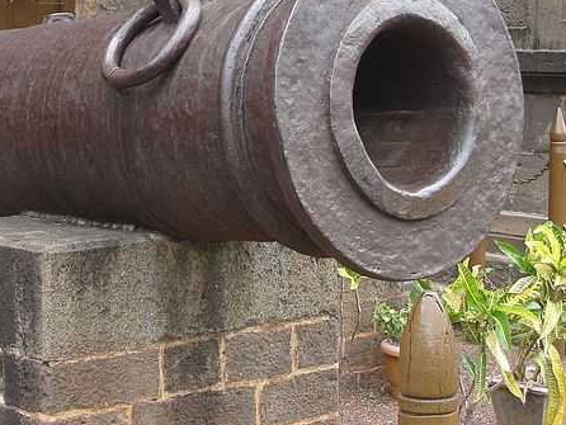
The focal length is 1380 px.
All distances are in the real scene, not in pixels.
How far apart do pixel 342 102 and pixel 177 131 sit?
42cm

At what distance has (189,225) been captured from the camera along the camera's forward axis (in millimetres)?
3110

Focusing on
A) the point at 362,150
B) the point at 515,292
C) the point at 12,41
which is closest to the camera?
the point at 362,150

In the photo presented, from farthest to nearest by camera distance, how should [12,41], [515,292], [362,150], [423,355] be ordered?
1. [515,292]
2. [12,41]
3. [362,150]
4. [423,355]

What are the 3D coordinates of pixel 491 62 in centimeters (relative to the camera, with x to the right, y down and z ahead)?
(43, -31, 290)

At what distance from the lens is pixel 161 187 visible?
3.04 m

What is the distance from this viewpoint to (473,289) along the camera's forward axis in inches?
163

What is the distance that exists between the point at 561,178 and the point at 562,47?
1.31 metres

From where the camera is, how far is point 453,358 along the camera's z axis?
2.28m

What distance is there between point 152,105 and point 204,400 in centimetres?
83

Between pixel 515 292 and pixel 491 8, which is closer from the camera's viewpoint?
pixel 491 8

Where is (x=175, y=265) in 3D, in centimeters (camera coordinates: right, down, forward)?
(-26, 13, 332)

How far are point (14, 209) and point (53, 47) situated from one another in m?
0.48

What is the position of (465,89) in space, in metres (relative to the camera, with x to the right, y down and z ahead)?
(0.37, -0.25, 2.87)

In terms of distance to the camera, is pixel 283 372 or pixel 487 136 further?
pixel 283 372

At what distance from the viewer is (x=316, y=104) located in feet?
8.69

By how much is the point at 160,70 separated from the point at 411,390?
0.98 meters

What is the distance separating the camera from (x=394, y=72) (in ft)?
9.80

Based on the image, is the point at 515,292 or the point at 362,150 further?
the point at 515,292

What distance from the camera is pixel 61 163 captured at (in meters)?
3.30

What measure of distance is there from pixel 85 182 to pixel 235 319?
1.76ft

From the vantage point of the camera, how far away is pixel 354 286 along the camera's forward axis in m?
4.57

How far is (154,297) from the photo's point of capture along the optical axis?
329cm
